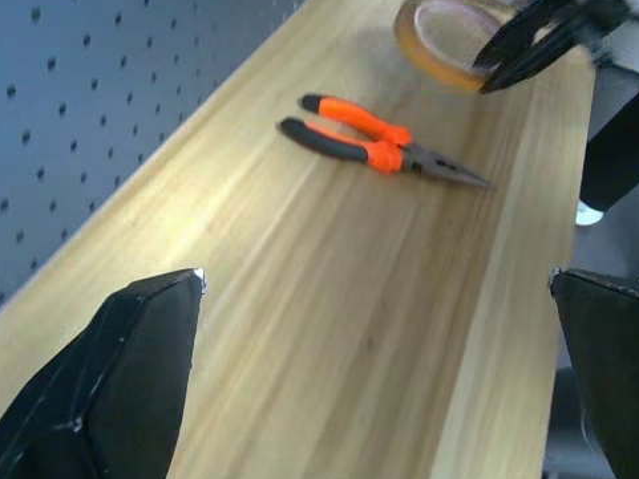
1. Tell me the distance from the viewpoint to the surface at (354, 408).
27.2 centimeters.
2. If you measured from the camera, would the surface at (559, 292) or the surface at (283, 393) be closer?
The surface at (559, 292).
3. What's the distance from my viewpoint to the surface at (411, 73)?
45.9 centimeters.
4. What distance separates the surface at (513, 139) from the camera?
42.7 centimeters.
5. Report the point-to-point distance between the surface at (513, 139) and the surface at (559, 292).
35.6 centimeters.
6. Is the surface at (13, 335) less than 40 centimeters away from where the picture was taken? Reply YES or NO.
YES.
